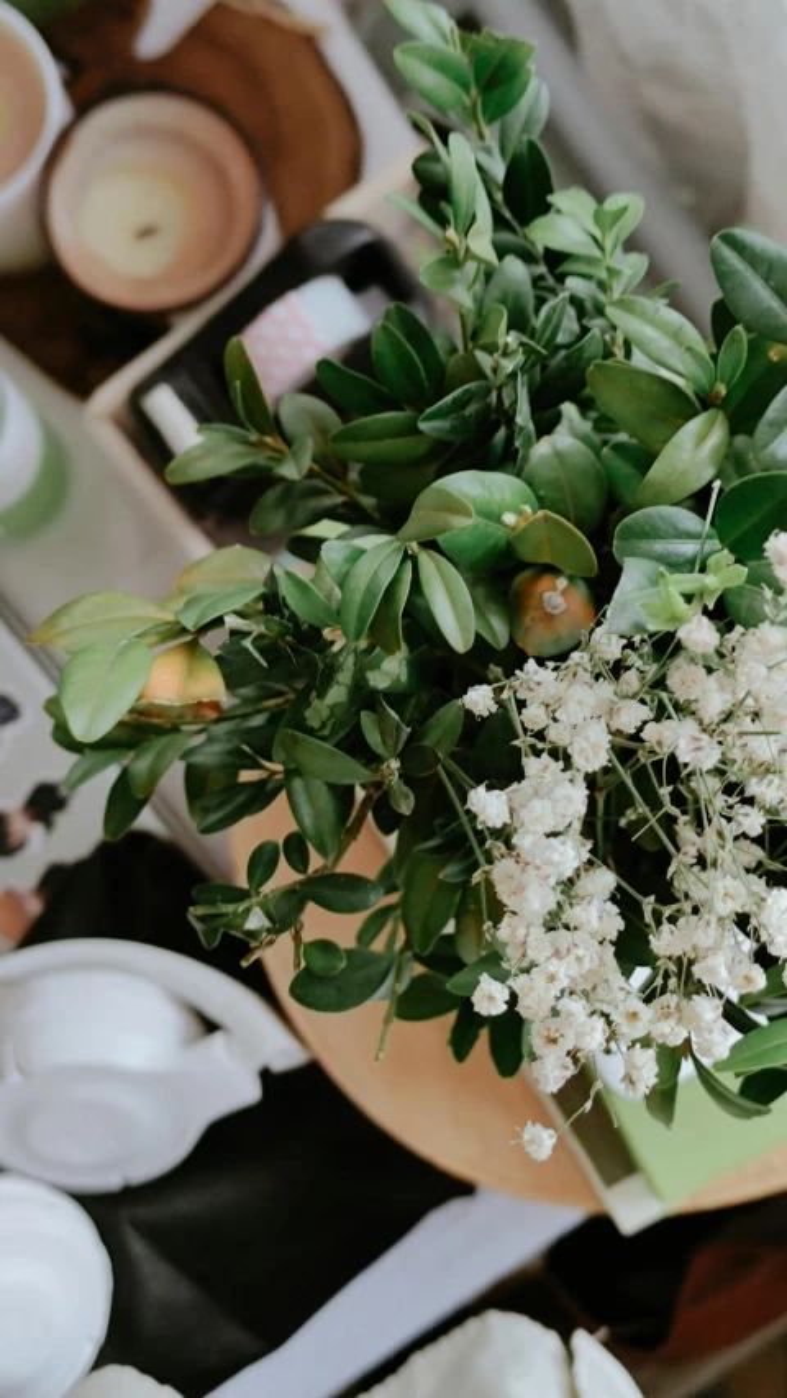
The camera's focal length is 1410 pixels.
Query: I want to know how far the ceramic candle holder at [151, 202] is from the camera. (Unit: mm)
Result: 550 mm
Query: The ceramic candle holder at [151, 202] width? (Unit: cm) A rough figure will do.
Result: 8 cm
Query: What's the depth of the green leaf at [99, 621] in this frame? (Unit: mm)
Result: 334 mm
